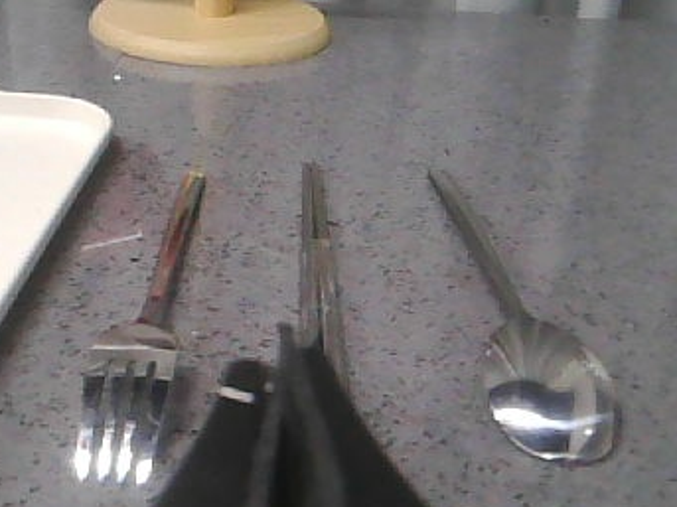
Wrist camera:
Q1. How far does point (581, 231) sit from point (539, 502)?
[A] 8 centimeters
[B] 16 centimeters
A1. [B]

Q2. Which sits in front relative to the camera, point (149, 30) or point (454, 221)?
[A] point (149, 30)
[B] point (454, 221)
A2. [B]

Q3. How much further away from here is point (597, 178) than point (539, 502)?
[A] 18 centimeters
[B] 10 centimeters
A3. [A]

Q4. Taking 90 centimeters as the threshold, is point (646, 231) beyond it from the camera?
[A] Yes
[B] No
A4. [B]

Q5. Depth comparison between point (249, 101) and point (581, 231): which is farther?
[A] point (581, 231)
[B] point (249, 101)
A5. [B]

